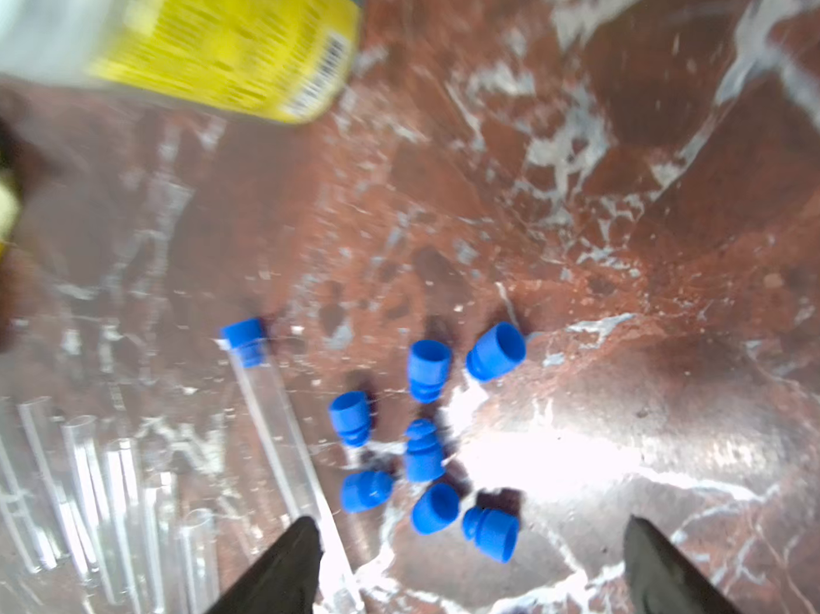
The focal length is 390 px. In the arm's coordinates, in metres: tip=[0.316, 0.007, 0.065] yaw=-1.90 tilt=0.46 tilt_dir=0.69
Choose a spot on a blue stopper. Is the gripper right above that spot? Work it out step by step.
Blue stopper: at (499, 352)
Where the gripper would land: (532, 417)
Gap right in the image ≈ -0.009 m
Gap up in the image ≈ 0.027 m
Image right, in the arm's axes = (cos(yaw), sin(yaw)) = (cos(-1.90), sin(-1.90)) = (-0.323, -0.946)
Image up, in the arm's axes = (-sin(yaw), cos(yaw)) = (0.946, -0.323)
Move = gap right · image right + gap up · image up = -0.009 · (-0.323, -0.946) + 0.027 · (0.946, -0.323) = (0.028, 0.000) m
Target = tip + move = (0.316, 0.007) + (0.028, 0.000) = (0.344, 0.007) m
Distance to move = √(0.028² + 0.000²) = 0.028 m
Lined up (within 0.02 m)? 0.028 ≥ 0.02, so no
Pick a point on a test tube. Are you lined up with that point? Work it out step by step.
Test tube: at (79, 432)
Where the gripper would land: (532, 417)
Gap right in the image ≈ -0.338 m
Gap up in the image ≈ -0.082 m
Image right, in the arm's axes = (cos(yaw), sin(yaw)) = (cos(-1.90), sin(-1.90)) = (-0.323, -0.946)
Image up, in the arm's axes = (-sin(yaw), cos(yaw)) = (0.946, -0.323)
Move = gap right · image right + gap up · image up = -0.338 · (-0.323, -0.946) + (-0.082) · (0.946, -0.323) = (0.032, 0.346) m
Target = tip + move = (0.316, 0.007) + (0.032, 0.346) = (0.348, 0.353) m
Distance to move = √(0.032² + 0.346²) = 0.347 m
Lined up (within 0.02 m)? 0.347 ≥ 0.02, so no
